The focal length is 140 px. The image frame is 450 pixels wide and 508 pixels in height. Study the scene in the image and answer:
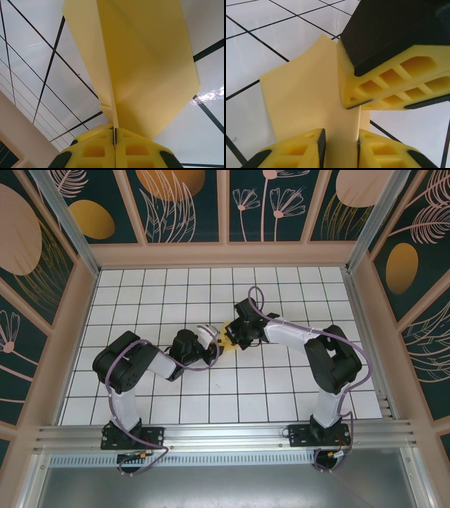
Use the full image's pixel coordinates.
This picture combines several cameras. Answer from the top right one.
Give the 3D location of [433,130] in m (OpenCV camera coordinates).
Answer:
(0.104, 0.050, 0.149)

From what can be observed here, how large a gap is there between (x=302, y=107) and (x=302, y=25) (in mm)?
178

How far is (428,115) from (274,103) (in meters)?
0.17

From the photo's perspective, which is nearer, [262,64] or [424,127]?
[424,127]

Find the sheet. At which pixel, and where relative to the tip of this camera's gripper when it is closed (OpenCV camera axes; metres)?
(303, 98), offset (-0.038, -0.020, 0.053)

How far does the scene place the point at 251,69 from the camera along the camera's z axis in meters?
0.17

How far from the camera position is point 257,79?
0.16 meters

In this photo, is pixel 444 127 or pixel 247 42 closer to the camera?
pixel 444 127

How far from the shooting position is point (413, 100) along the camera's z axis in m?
0.07

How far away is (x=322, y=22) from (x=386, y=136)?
232 millimetres

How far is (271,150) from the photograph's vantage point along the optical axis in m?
0.06

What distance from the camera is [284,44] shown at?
209 millimetres

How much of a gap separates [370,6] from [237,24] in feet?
0.81

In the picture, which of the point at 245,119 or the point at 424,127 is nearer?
the point at 245,119

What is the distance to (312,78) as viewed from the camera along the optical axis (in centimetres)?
16.3

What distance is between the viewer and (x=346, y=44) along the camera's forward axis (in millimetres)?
71

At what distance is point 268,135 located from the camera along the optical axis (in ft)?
0.40

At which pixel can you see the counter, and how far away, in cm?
(278, 38), 21.6 cm

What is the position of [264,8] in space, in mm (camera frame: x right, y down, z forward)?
(-146, -153, 274)
